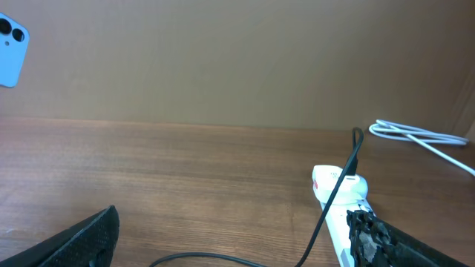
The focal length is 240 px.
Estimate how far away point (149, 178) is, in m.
0.431
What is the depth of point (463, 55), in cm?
54.4
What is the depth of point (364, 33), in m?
0.537
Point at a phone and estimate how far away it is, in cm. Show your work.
Location: (13, 33)
Opposite edges: (14, 21), (14, 86)
Size in pixels = 86 - 21 = 65 px
Physical size ~ 6.7 cm
Distance = focal length * physical size / size in pixels = 240 * 6.7 / 65 = 24.7 cm
